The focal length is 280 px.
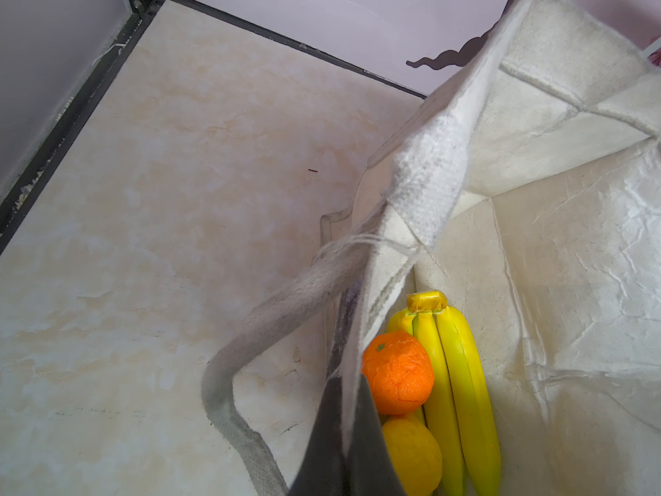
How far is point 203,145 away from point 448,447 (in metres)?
0.419

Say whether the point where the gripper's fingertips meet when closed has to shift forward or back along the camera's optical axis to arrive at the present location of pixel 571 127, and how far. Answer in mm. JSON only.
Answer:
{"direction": "forward", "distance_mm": 64}

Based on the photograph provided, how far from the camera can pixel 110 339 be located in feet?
0.885

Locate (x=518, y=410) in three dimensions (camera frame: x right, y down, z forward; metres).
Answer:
(0.184, 0.148, 0.267)

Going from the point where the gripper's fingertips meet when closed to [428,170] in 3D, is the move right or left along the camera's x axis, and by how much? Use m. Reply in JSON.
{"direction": "right", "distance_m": 0.027}

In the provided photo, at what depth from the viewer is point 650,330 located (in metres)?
0.199

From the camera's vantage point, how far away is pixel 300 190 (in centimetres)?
38.1

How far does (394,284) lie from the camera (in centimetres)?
8.5

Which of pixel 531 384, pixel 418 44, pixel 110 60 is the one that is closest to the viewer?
pixel 531 384

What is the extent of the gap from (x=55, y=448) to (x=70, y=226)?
7.30 inches

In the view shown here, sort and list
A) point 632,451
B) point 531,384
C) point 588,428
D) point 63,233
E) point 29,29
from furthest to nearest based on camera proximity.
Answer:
point 29,29 → point 63,233 → point 531,384 → point 588,428 → point 632,451

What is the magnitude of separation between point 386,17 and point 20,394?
2.069 feet

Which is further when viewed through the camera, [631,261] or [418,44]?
[418,44]

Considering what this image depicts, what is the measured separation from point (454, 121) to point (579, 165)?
209 mm

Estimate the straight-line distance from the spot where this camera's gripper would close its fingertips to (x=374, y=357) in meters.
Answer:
0.180

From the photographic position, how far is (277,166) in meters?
0.384

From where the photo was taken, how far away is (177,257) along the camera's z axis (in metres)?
0.310

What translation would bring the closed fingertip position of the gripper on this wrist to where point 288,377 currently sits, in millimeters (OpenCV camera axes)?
(-46, 79, 201)

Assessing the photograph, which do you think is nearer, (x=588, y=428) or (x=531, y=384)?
(x=588, y=428)

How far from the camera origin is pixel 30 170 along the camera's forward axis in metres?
0.340

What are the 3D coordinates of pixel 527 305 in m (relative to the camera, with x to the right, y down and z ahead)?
(0.200, 0.054, 0.273)

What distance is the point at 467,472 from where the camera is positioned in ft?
0.829

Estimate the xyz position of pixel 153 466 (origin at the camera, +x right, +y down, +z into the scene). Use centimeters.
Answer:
(-15.0, 17.4, 24.9)

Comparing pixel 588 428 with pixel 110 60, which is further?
pixel 110 60

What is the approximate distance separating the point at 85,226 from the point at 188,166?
12.0cm

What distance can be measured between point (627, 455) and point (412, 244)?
27.0 centimetres

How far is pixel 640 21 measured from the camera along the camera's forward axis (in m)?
0.417
